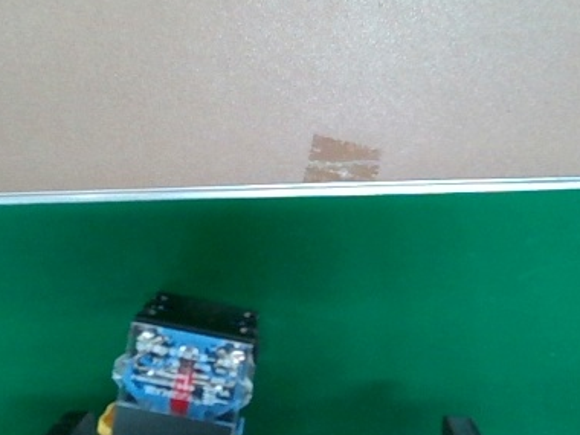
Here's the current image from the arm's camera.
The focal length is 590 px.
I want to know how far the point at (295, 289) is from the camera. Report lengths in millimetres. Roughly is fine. Around 178 mm.
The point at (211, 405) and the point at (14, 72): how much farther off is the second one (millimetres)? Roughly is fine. Around 87 mm.
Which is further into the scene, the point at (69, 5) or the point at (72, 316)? The point at (69, 5).
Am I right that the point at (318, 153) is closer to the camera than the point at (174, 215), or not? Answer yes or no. No.
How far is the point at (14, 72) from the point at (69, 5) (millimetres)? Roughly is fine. Around 35 mm.
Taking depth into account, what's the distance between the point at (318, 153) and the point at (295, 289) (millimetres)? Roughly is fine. Around 82 mm.
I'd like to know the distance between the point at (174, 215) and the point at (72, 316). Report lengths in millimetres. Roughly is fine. Around 44 mm.
